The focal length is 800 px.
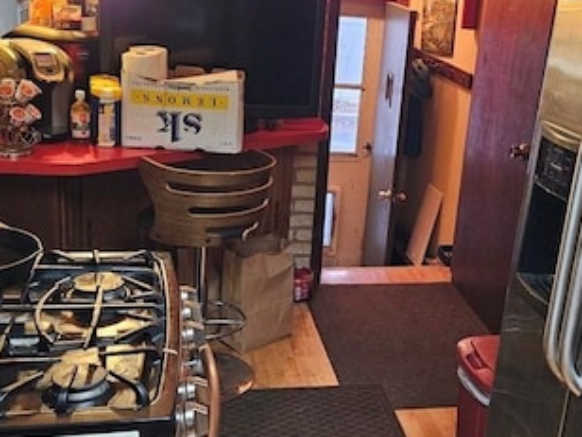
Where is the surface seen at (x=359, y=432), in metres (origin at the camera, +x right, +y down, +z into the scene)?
(0.25, 0.77, 2.87)

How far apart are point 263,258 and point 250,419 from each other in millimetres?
729

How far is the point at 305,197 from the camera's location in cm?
395

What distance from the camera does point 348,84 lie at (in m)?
6.50

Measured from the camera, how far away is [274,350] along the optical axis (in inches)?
136

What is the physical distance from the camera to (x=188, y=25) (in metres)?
3.35

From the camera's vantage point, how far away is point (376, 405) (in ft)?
10.0

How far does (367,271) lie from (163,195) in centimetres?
185

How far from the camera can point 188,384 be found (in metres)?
1.43

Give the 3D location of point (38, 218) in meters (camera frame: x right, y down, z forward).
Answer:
(-0.94, 0.00, 3.04)

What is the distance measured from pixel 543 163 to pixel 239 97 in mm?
1542

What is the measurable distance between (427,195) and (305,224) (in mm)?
1832

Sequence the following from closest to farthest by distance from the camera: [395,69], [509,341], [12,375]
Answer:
[12,375] < [509,341] < [395,69]

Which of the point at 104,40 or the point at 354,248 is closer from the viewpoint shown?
the point at 104,40

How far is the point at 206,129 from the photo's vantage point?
3.10 meters

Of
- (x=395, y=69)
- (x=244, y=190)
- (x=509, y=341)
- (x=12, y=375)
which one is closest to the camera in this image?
(x=12, y=375)

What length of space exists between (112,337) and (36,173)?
56.3 inches

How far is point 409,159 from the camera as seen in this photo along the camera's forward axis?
594cm

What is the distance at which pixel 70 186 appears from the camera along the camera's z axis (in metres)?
3.15

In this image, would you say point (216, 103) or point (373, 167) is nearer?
point (216, 103)

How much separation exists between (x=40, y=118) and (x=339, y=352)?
5.13 ft

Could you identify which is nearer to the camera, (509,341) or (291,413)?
(509,341)

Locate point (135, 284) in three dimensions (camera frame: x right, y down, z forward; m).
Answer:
(-0.33, 0.14, 1.74)
